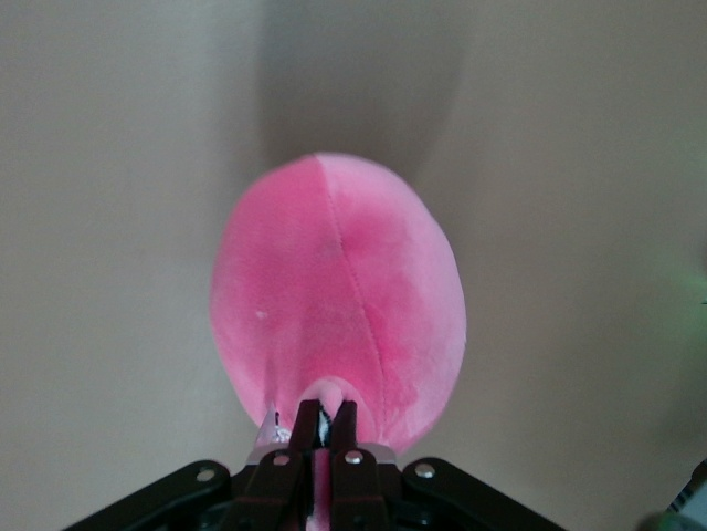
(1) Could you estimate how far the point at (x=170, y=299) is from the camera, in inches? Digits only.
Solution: 16.1
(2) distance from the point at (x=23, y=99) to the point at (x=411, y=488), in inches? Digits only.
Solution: 14.9
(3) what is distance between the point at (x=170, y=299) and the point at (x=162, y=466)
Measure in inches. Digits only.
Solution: 9.2
